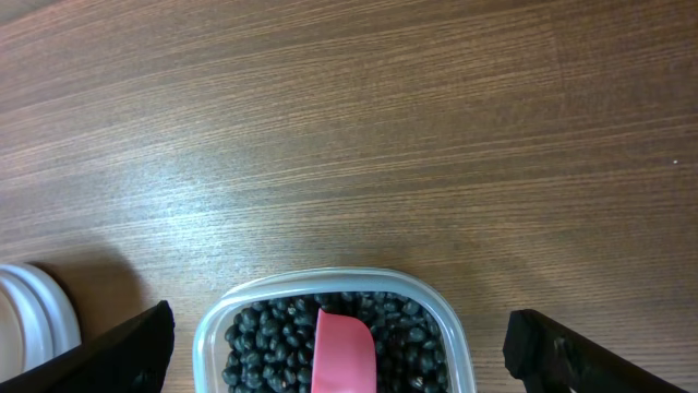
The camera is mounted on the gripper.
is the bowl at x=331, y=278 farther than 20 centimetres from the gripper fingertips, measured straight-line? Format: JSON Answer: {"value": false}
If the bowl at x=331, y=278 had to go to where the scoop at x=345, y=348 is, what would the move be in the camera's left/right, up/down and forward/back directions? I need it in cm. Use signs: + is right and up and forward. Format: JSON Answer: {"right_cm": 0.8, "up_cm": -3.8, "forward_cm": -0.4}
